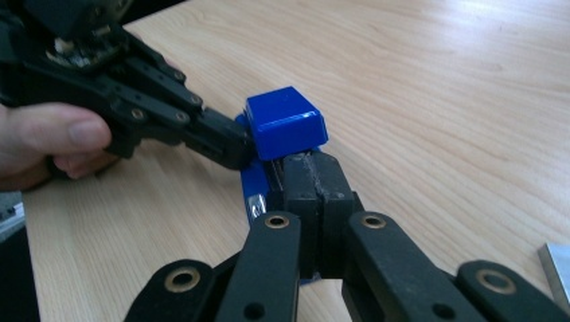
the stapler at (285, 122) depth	12.9 cm
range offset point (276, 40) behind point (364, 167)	13.6 cm
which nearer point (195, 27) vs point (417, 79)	Point (417, 79)
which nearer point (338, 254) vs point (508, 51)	Point (338, 254)
